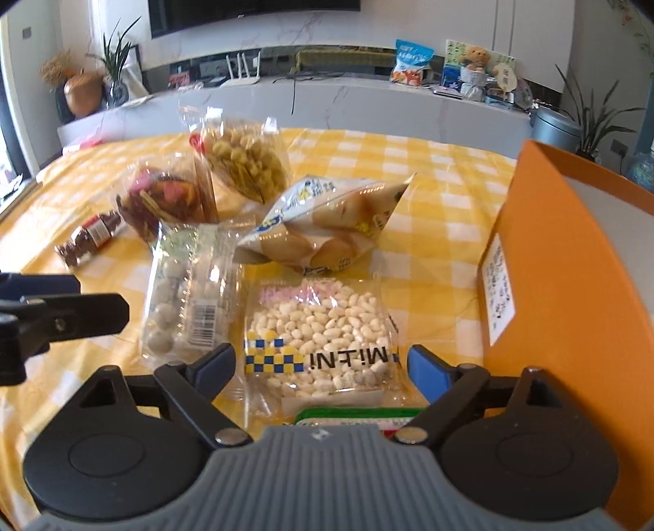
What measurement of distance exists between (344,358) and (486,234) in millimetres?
190

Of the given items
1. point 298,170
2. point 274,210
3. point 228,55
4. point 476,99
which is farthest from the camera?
point 228,55

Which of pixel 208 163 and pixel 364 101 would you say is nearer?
pixel 208 163

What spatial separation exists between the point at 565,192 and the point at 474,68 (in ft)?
5.022

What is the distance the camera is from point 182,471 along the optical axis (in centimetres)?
4.5

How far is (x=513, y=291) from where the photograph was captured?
137 millimetres

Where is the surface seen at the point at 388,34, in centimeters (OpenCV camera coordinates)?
(33.4, -120.1, 115.0)

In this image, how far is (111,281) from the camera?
0.213 meters

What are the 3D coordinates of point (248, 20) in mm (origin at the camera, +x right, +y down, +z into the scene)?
(-389, -1361, 1173)

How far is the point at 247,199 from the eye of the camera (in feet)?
0.941

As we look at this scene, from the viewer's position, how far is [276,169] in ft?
0.782

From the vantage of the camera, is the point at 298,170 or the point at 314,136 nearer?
the point at 298,170

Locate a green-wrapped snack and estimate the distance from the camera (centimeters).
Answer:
[355,414], 12.9 centimeters

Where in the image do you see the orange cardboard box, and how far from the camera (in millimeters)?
[572, 286], 82 millimeters

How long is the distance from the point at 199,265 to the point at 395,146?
0.328m

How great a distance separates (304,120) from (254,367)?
1431mm

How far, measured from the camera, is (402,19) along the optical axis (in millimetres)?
1070

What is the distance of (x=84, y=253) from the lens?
0.229 meters

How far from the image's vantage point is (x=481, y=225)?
0.259 metres
